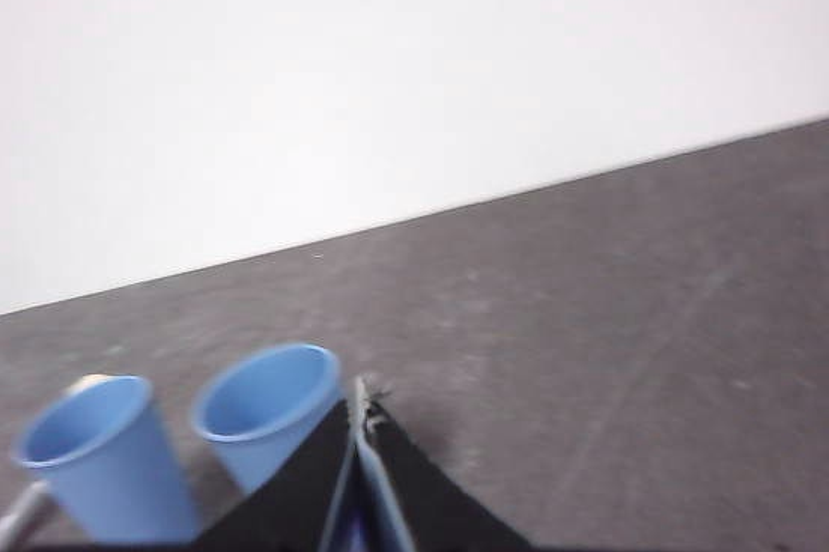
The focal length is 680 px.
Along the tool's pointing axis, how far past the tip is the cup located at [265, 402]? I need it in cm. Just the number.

24.3

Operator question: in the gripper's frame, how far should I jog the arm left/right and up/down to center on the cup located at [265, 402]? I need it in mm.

56 left; 143 down

